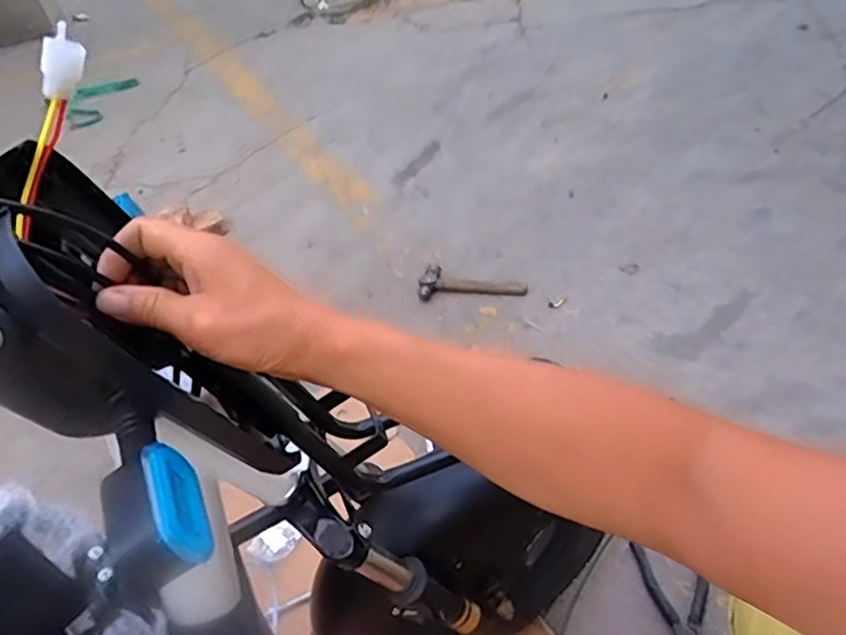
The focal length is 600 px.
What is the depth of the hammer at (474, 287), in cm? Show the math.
Opposite edges: (418, 292), (528, 287)
Actual size across the view ~ 25.2 cm
Size in the image = sqrt((528 - 418)**2 + (292 - 287)**2) = 110 px
Depth = focal length * actual size / size in the image = 600 * 25.2 / 110 = 137.5 cm
